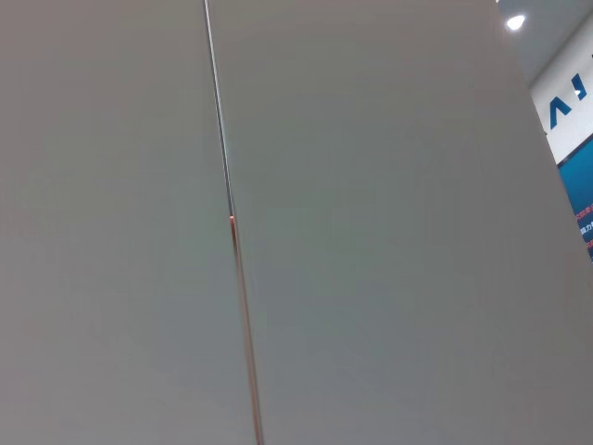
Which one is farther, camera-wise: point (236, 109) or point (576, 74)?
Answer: Point (576, 74).
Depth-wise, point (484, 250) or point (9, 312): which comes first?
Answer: Point (9, 312).
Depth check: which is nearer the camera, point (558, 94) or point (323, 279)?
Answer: Point (323, 279).
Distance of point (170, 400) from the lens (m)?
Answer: 0.491 metres.
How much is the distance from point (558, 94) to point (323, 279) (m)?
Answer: 5.776 metres.
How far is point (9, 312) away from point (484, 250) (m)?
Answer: 0.464 metres.
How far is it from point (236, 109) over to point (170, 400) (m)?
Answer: 0.294 metres.
